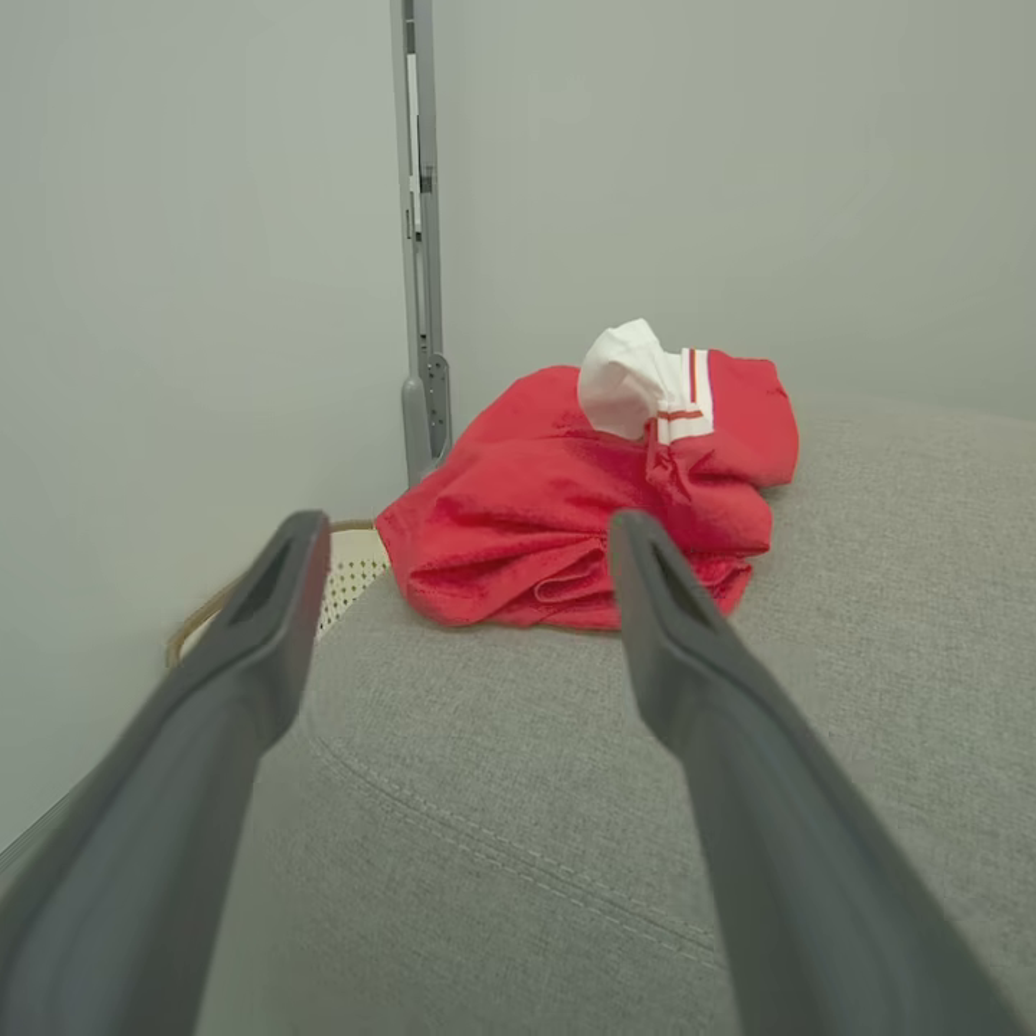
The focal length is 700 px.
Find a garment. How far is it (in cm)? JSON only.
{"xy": [582, 495], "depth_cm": 34.4}
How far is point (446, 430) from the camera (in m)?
1.128
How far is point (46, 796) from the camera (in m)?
0.573
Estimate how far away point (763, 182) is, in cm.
76.9
